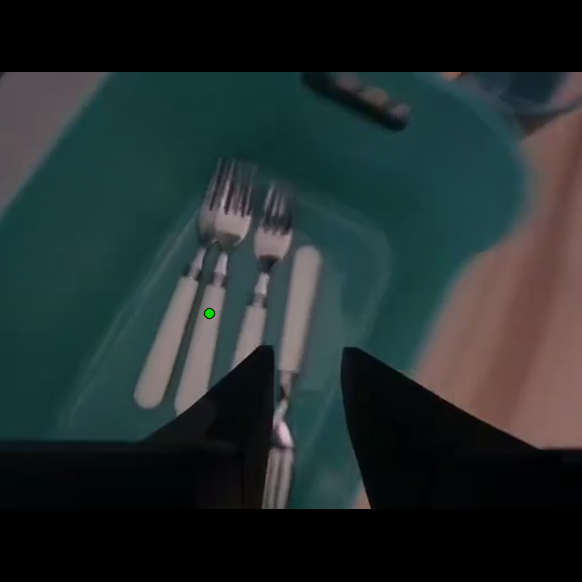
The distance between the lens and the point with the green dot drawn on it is 25.7cm.
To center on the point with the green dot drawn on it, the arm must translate left.
